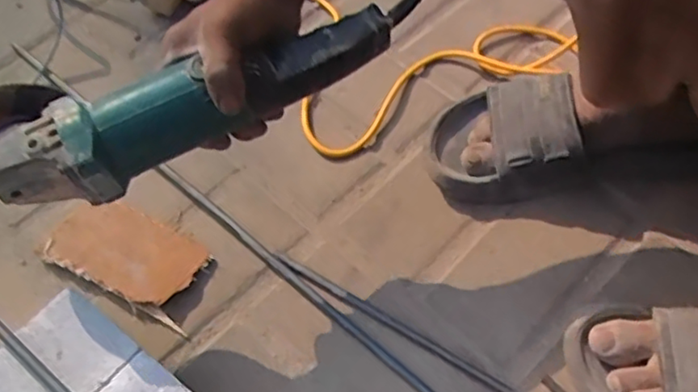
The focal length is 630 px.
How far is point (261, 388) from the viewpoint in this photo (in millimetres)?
533

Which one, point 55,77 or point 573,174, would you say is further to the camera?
point 55,77

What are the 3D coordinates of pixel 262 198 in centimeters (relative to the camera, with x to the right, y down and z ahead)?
(-8.6, 0.3, 62.5)

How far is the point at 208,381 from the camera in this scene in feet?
1.766

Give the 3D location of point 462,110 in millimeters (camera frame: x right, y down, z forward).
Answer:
(112, -85, 622)

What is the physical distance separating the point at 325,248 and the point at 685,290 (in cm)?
32.0

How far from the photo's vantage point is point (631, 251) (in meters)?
0.571

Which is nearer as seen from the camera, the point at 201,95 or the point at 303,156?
the point at 201,95

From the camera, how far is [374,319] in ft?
1.826

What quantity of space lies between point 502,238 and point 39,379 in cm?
40.1

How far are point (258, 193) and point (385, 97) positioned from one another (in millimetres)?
168

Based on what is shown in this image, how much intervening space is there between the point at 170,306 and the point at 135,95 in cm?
20.7

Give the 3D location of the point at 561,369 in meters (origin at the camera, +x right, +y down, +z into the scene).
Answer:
(0.176, 0.145, 0.525)

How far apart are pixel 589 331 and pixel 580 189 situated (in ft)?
0.494

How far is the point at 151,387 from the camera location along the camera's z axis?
0.463 m

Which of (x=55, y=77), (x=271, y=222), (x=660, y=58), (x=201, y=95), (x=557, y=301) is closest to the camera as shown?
(x=660, y=58)

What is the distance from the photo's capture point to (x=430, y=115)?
2.175ft

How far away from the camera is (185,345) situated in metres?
0.555

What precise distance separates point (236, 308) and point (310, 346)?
0.257ft

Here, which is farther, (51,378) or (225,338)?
(225,338)

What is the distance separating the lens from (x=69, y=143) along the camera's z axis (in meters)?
0.424

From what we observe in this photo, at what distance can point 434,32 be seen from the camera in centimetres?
72.2

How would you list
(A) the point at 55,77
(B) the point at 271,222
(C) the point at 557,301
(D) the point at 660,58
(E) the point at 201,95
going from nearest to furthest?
(D) the point at 660,58 < (E) the point at 201,95 < (C) the point at 557,301 < (B) the point at 271,222 < (A) the point at 55,77
